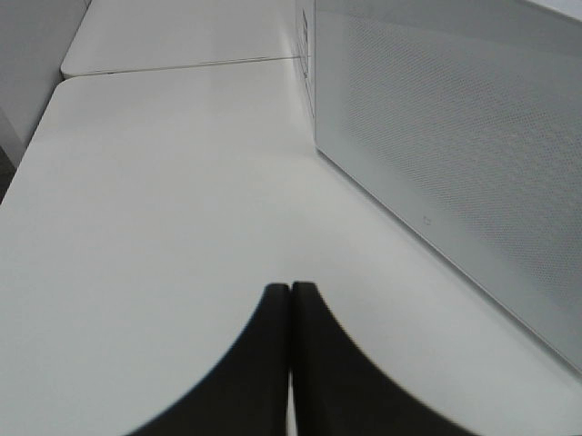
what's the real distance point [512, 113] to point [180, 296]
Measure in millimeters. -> Roughly 282 millimeters.
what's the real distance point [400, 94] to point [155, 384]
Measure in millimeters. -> Roughly 282 millimeters.
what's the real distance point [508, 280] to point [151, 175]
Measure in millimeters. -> Roughly 351 millimeters.
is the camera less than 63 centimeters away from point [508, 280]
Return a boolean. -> True
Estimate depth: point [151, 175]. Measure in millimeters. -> I'd estimate 478 millimeters.
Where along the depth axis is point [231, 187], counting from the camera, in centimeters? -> Around 46.0 centimeters.
